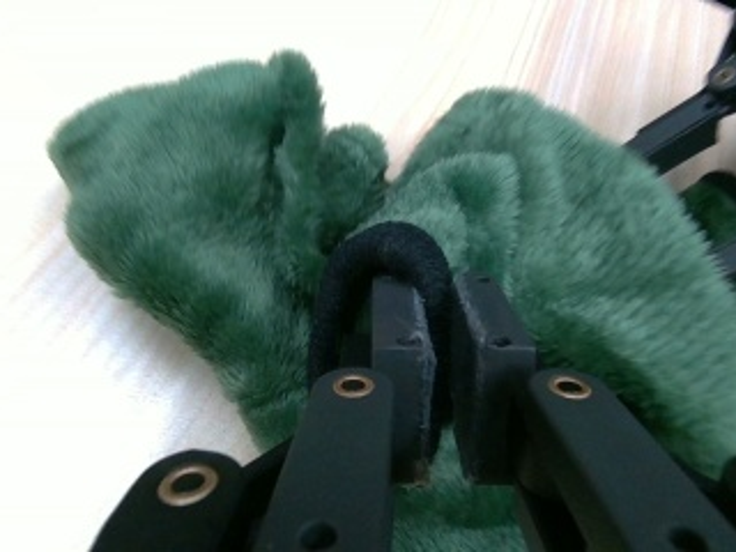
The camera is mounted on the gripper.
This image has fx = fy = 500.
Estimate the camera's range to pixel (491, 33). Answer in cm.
Looks like 23.8 cm.
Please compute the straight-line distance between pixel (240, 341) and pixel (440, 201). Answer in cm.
Approximately 6.2 cm.
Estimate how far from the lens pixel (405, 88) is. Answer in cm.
About 21.1 cm from the camera.
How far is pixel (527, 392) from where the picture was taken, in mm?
I'd say 70 mm.
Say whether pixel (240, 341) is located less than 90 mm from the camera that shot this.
nope
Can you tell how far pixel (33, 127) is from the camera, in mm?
Close to 172 mm.
